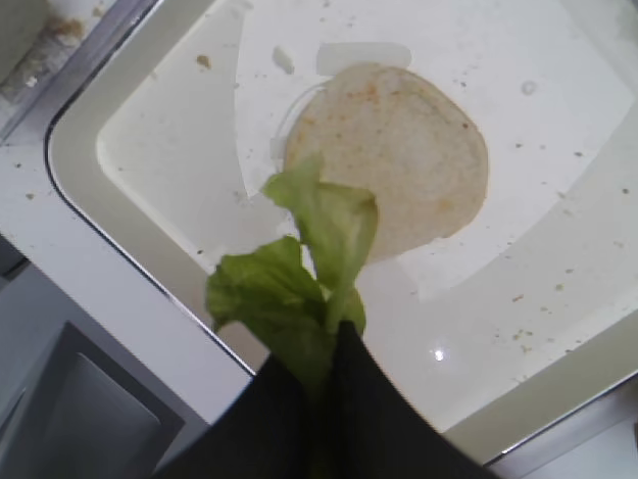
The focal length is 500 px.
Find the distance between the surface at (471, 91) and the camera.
8 inches.

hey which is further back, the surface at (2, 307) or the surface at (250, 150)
The surface at (2, 307).

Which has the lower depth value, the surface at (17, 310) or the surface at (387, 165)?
The surface at (387, 165).

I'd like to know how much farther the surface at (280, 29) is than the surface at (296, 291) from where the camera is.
4 inches.

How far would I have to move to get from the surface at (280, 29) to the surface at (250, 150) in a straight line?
2 inches.

